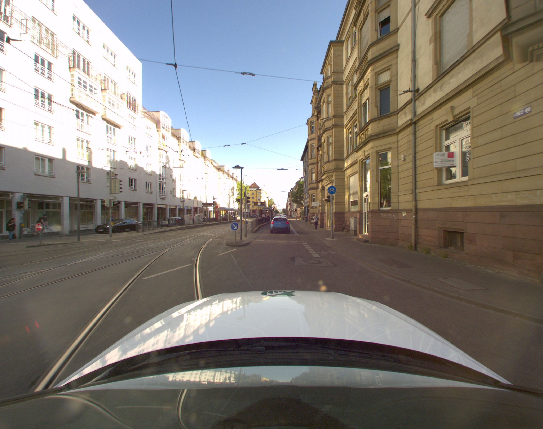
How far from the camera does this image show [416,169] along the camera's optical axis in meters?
8.56

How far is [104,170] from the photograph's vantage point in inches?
900

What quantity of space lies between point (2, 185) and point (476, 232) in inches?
1057

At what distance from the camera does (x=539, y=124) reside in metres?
4.54

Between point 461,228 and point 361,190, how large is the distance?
19.2 ft

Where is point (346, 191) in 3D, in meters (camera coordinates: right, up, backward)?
(6.25, 1.92, -17.76)

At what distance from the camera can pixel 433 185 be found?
25.2 ft

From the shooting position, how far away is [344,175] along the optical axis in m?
18.2

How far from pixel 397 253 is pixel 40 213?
29.4 meters

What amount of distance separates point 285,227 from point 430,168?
35.5 feet

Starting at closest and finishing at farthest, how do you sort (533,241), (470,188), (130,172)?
1. (533,241)
2. (470,188)
3. (130,172)

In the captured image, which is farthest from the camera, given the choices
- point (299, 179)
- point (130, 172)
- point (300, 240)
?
point (299, 179)

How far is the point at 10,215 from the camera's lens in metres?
17.3

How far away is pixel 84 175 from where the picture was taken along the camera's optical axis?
2211 centimetres

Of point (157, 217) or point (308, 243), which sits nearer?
point (308, 243)

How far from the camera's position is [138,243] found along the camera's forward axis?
1053 cm

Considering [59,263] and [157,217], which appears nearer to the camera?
[59,263]

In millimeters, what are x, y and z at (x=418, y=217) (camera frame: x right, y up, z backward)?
(5953, -163, -8455)

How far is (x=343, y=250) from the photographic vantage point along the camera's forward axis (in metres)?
8.33

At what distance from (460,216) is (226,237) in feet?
34.9

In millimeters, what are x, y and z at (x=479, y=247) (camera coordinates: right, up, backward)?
(5904, -979, -5867)

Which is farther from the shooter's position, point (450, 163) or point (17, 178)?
point (17, 178)

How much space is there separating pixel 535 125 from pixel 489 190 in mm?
1701
